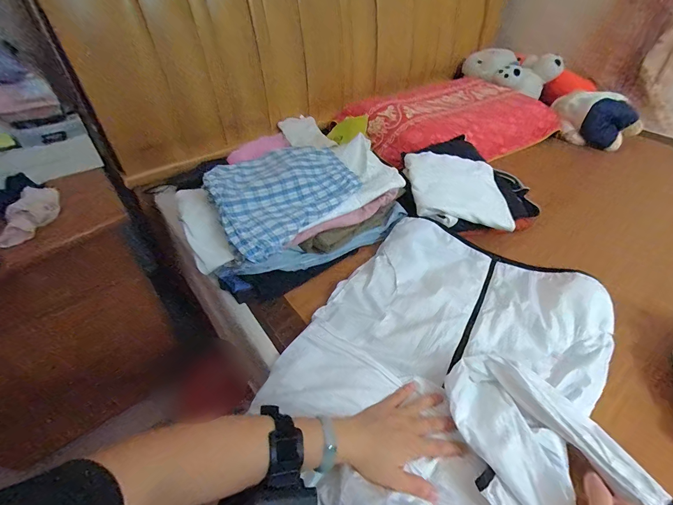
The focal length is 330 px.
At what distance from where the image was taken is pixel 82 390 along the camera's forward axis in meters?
0.677

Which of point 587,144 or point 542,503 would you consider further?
point 587,144

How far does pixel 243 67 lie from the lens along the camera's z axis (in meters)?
0.811

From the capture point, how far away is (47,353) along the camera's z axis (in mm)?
622

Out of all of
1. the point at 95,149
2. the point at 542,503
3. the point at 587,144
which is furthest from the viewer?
the point at 587,144

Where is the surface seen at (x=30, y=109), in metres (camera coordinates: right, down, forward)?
(-0.547, -0.256, 0.583)

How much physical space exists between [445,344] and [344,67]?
0.858 metres

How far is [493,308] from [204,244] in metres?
0.479

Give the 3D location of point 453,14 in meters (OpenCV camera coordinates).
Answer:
(0.418, -0.849, 1.161)

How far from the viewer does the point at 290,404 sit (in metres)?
0.446

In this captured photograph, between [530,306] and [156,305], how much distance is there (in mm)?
717

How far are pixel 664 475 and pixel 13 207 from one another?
0.985m

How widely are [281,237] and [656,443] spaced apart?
1.868ft

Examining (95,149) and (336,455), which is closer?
(336,455)

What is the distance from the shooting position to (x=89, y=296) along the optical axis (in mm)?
620

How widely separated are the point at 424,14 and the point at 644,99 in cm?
76.6

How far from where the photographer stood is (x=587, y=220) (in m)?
0.718

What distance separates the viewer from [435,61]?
120.8 centimetres

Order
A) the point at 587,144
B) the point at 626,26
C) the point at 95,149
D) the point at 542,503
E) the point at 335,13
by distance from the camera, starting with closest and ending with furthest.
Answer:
the point at 542,503 → the point at 95,149 → the point at 335,13 → the point at 587,144 → the point at 626,26

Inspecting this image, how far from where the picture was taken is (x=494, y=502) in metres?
0.336

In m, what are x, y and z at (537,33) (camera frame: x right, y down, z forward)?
(0.792, -0.863, 1.284)

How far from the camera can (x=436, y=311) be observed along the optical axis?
21.13 inches
